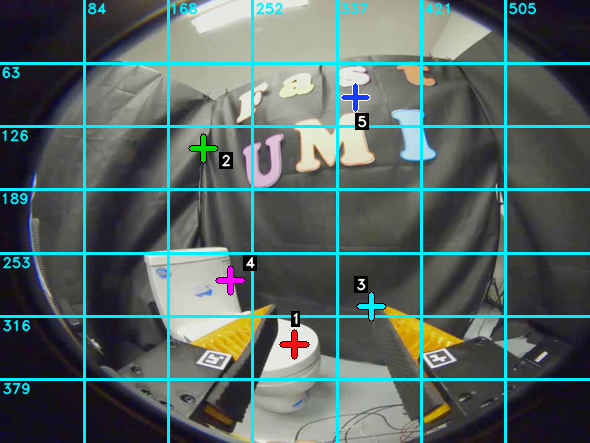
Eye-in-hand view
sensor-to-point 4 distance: 776 millimetres
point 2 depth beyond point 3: 421 millimetres
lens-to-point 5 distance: 753 millimetres
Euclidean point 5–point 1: 1111 millimetres
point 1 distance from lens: 407 millimetres
